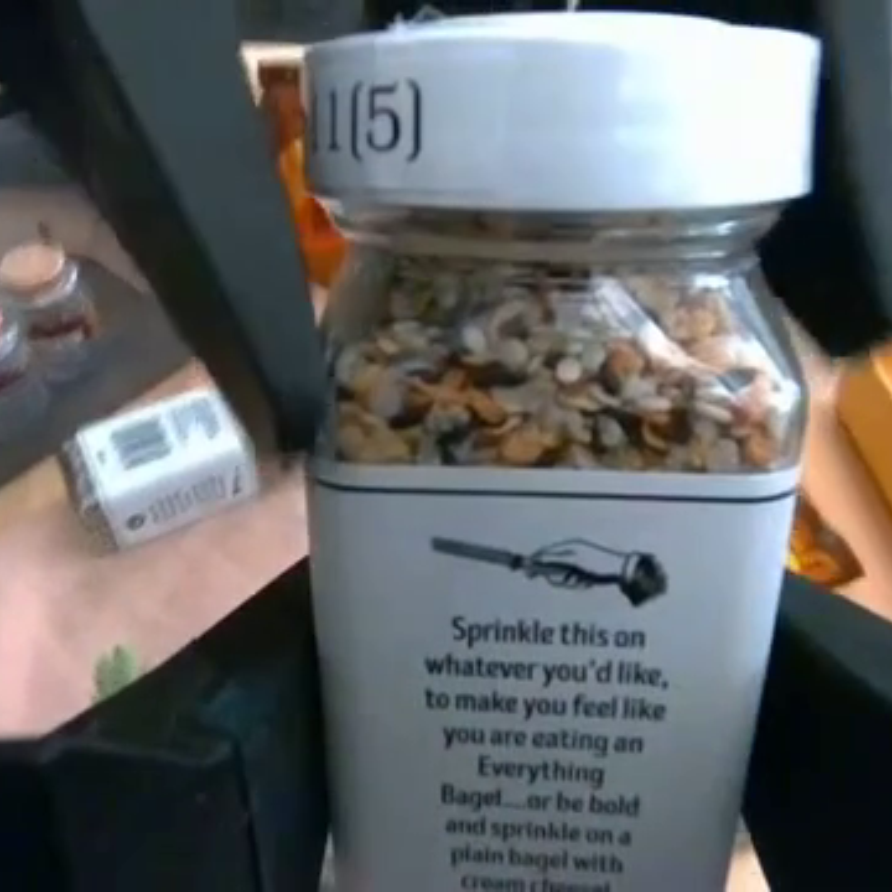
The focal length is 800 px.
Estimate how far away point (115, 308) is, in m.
0.436
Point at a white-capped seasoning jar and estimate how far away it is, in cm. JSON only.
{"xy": [558, 472], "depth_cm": 6.7}
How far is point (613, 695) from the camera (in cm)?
7.3
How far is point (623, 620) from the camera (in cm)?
7.1
